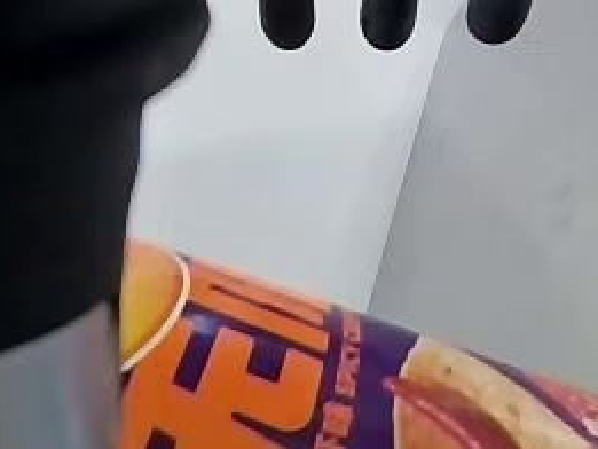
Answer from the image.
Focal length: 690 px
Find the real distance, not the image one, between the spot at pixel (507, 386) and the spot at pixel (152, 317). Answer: 6 centimeters.
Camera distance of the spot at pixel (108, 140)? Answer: 6 centimeters.
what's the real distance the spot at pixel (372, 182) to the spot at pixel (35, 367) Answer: 69 centimeters.
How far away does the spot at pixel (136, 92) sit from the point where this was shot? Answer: 6 centimeters.
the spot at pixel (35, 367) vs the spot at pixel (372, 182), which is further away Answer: The spot at pixel (372, 182).
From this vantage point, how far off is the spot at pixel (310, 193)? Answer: 74 centimeters.
